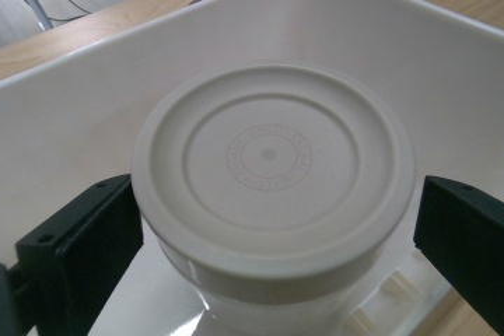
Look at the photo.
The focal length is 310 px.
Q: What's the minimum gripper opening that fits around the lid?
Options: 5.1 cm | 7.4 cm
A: 7.4 cm
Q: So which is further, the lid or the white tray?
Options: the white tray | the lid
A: the white tray
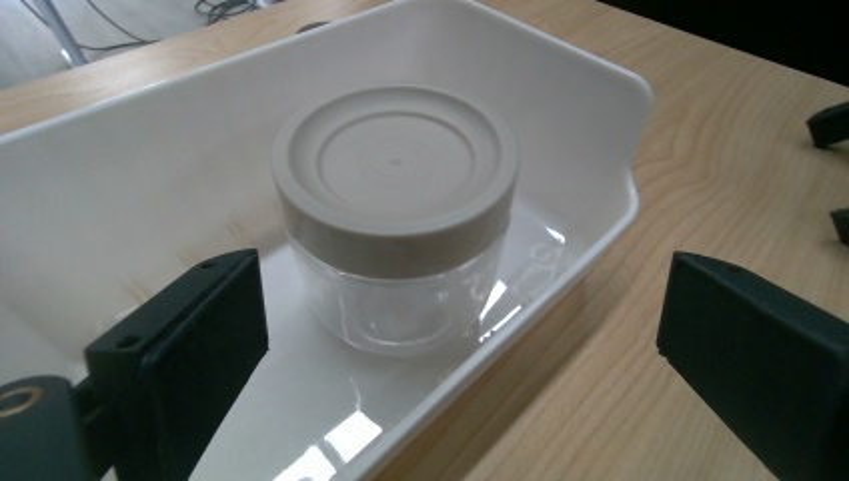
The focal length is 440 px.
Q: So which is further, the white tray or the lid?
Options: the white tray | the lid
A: the white tray
